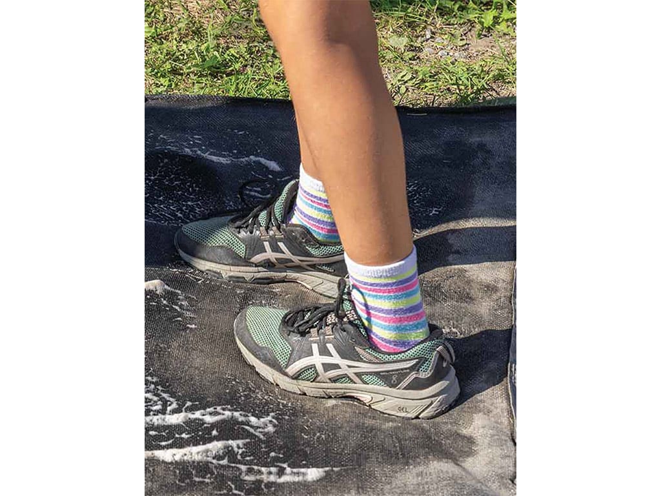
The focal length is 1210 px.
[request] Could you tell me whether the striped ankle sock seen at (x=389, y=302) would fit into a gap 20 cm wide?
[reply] Yep.
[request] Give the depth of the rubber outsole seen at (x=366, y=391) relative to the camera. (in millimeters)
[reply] Approximately 1434 mm.
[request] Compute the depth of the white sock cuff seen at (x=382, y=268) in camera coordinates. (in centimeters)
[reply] Approximately 135.4 cm.
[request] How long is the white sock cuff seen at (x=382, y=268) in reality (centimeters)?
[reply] Approximately 7.8 cm.
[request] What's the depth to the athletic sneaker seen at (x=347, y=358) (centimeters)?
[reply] Approximately 142.8 cm.
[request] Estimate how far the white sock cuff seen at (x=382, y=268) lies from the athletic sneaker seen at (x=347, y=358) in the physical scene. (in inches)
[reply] Approximately 5.3 in.
